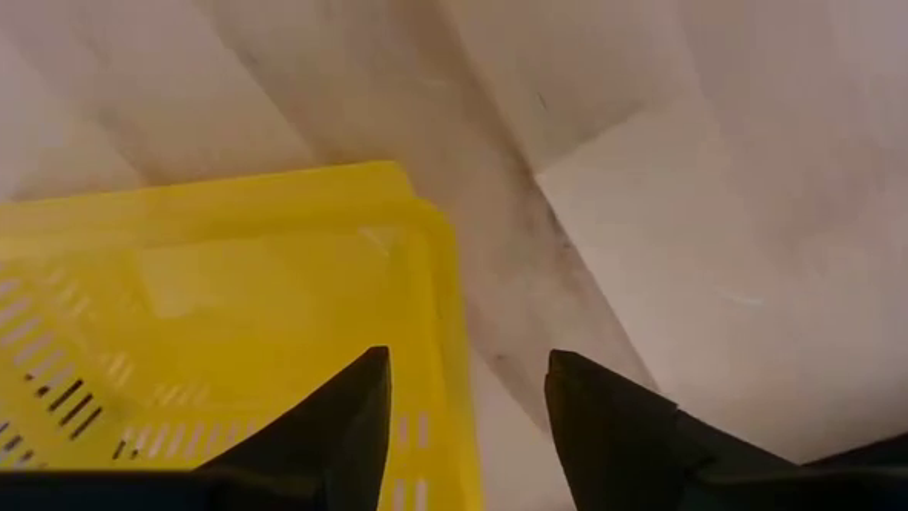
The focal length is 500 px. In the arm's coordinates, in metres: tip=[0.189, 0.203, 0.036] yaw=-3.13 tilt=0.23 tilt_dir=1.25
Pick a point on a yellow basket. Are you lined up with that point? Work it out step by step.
Yellow basket: pixel (160, 307)
Going straight down, the gripper lands at: (477, 258)
Error right in the picture ≈ -0.098 m
Error up in the picture ≈ -0.018 m
Picture right, in the arm's axes = (cos(yaw), sin(yaw)) = (cos(-3.13), sin(-3.13)) = (-1.000, -0.012)
Picture up, in the arm's axes = (-sin(yaw), cos(yaw)) = (0.012, -1.000)
Move = error right × picture right + error up × picture up = -0.098 × (-1.000, -0.012) + (-0.018) × (0.012, -1.000) = (0.098, 0.019) m
Goal = tip + move = (0.189, 0.203) + (0.098, 0.019) = (0.287, 0.222) m
Distance to move = √(0.098² + 0.019²) = 0.100 m
Lined up (within 0.02 m)? 0.100 ≥ 0.02, so no
